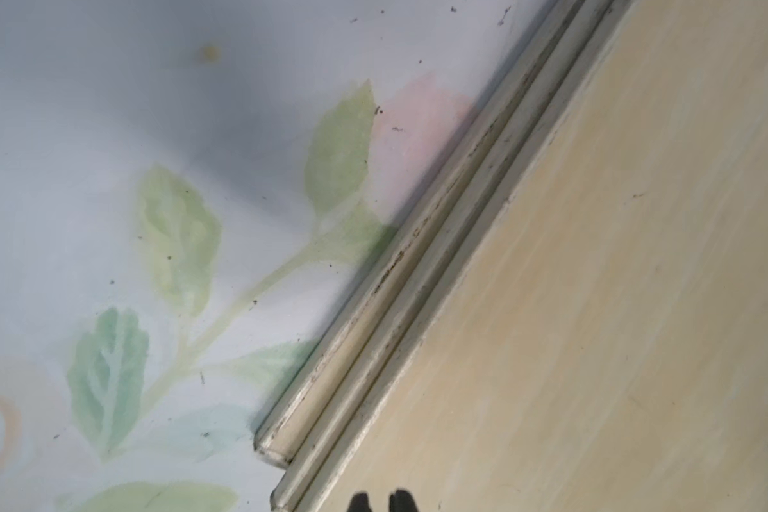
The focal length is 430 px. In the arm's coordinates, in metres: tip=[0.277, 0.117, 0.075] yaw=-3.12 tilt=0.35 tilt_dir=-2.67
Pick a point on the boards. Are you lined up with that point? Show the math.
Boards: pixel (680, 241)
Where the gripper would land: (327, 355)
Offset right in the image ~ 0.138 m
Offset up in the image ~ 0.028 m
Image right, in the arm's axes = (cos(yaw), sin(yaw)) = (cos(-3.12), sin(-3.12)) = (-1.000, -0.022)
Image up, in the arm's axes = (-sin(yaw), cos(yaw)) = (0.022, -1.000)
Move = offset right * image right + offset up * image up = 0.138 * (-1.000, -0.022) + 0.028 * (0.022, -1.000) = (-0.137, -0.031) m
Target = tip + move = (0.277, 0.117) + (-0.137, -0.031) = (0.140, 0.086) m
Distance to move = sqrt((-0.137)**2 + (-0.031)**2) = 0.140 m
Lined up (within 0.02 m)? 0.140 >= 0.02, so no
